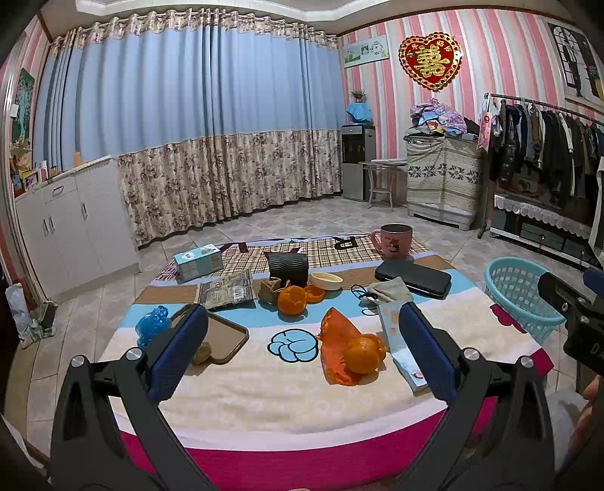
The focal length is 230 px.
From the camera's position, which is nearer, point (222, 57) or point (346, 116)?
point (222, 57)

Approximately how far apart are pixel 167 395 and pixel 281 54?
325.0 cm

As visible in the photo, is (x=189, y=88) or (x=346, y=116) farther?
(x=346, y=116)

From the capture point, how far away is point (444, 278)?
1.303 ft

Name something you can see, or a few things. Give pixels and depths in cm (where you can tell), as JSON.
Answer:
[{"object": "small brown scrap", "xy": [202, 353]}, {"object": "phone", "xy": [223, 336], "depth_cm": 32.4}, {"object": "flat snack packet", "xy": [227, 291], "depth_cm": 42.1}, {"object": "blanket-covered table", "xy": [264, 393], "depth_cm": 23.3}, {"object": "tissue box", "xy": [198, 261], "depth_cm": 49.6}, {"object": "black case", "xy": [413, 278], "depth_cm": 41.2}]

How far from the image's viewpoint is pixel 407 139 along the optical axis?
6.834 ft

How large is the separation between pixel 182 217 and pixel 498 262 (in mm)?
2518

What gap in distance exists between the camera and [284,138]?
2.67m

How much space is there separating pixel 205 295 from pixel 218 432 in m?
0.28

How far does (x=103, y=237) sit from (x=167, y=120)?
4.228 feet

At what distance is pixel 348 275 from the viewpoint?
0.48m

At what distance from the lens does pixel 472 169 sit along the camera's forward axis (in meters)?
1.63

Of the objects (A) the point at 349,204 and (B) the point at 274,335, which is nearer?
(B) the point at 274,335

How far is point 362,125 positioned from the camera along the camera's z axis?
8.777ft

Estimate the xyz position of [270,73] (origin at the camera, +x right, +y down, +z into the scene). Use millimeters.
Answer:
(-374, -2002, 2275)

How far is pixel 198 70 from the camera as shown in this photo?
5.852 feet

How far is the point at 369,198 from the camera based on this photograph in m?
2.98

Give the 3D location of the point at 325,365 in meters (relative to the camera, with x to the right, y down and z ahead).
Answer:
(0.030, 0.159, 0.265)
